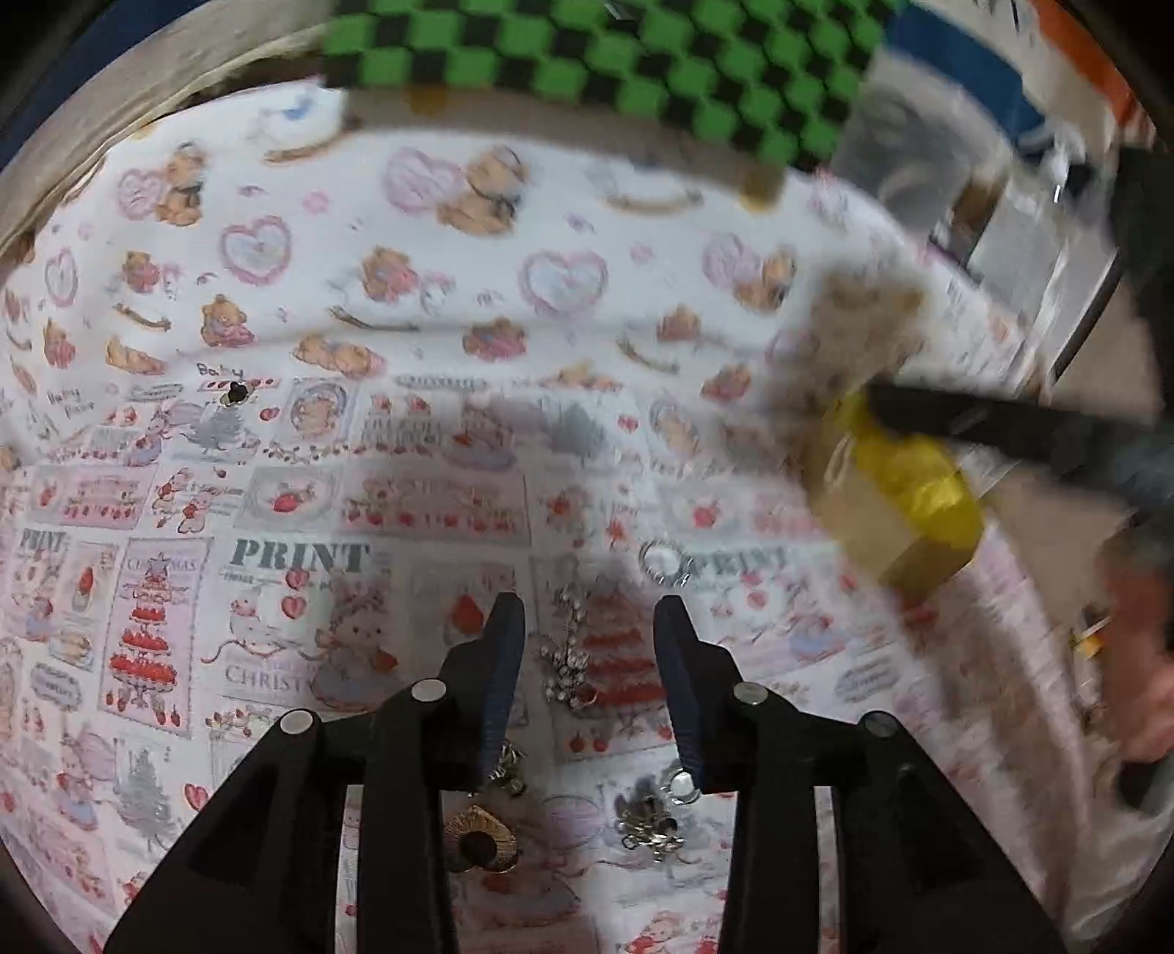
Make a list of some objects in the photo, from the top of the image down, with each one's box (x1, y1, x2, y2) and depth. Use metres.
- yellow plastic bag: [803, 393, 983, 603], 0.173 m
- silver ring: [639, 539, 695, 589], 0.173 m
- silver jewelry cluster: [540, 583, 598, 712], 0.135 m
- small gold jewelry piece: [487, 739, 527, 797], 0.111 m
- silver ring: [660, 762, 701, 806], 0.120 m
- silver jewelry cluster: [615, 795, 685, 863], 0.110 m
- small gold jewelry piece: [442, 804, 518, 873], 0.096 m

